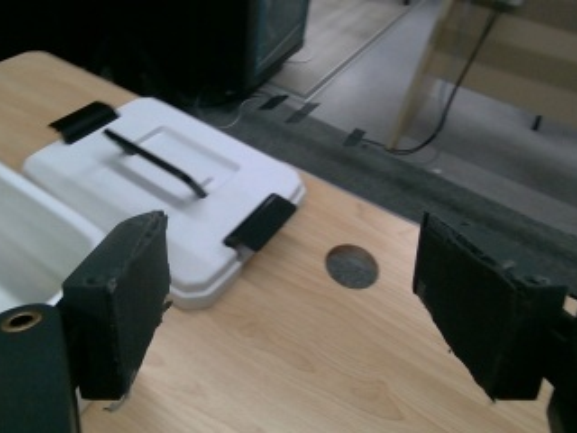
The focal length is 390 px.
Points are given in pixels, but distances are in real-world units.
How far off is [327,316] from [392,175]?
1131 millimetres

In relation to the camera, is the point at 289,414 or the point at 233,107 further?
the point at 233,107

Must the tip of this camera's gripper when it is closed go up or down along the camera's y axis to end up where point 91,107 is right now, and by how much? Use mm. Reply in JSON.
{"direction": "up", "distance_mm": 124}

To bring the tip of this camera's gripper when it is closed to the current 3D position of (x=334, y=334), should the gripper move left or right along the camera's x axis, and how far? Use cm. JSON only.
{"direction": "right", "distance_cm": 3.5}

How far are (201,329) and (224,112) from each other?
1.31m

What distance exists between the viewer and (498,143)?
5.315ft

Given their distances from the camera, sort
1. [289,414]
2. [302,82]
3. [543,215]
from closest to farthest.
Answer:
[289,414] < [543,215] < [302,82]

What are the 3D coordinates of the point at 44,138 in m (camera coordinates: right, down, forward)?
(-0.275, -0.088, 0.420)

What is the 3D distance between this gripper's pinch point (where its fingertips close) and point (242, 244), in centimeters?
21.0

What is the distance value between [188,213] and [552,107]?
1247 millimetres

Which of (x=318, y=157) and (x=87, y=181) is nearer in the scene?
(x=87, y=181)

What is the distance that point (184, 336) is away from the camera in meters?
0.29

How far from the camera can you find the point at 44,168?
351 millimetres

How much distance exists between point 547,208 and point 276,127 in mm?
981

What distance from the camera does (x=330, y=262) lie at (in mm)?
360

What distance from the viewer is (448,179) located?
1414 mm

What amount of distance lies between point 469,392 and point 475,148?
1457mm

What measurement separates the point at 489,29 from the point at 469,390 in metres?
1.15

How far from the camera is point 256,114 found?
1.52m

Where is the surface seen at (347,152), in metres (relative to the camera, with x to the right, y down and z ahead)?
(0.208, -0.231, 1.432)

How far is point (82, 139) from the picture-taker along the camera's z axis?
0.38m

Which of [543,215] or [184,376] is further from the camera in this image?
[543,215]

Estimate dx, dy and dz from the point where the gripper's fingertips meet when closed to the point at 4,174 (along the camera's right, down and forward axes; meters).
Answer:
(-0.157, -0.030, 0.092)

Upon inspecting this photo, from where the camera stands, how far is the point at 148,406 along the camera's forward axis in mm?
256

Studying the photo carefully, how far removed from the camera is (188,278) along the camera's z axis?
0.29 metres

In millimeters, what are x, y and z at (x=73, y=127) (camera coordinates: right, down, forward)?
(-219, -91, 383)

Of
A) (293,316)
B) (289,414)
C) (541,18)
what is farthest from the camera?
(541,18)
